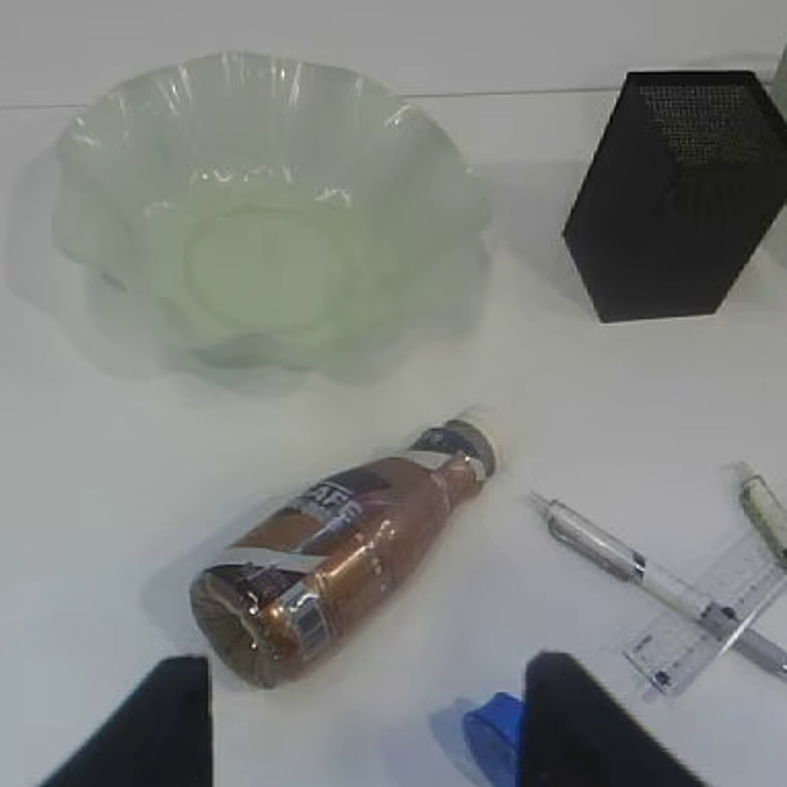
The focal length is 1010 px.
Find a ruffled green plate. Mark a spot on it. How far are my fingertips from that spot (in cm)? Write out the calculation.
Where the fingertips would meet: at (368, 728), depth: about 12.0 cm
Ruffled green plate: at (270, 207), depth: about 57.3 cm
Ahead = object depth - fingertip depth = 57.3 - 12.0 = 45.3 cm
Right of the fingertips: about -4.7 cm
Down from the fingertips: about -17.5 cm
Distance = sqrt(ahead^2 + right^2 + down^2) = sqrt(45.3^2 + (-4.7)^2 + (-17.5)^2) = 48.8 cm
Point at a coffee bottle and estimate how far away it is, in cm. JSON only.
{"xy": [343, 549], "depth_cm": 39.5}
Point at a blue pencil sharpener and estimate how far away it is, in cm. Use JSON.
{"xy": [493, 738], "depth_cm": 39.2}
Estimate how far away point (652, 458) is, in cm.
51.6
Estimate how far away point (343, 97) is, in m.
0.562
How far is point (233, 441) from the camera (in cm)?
48.5
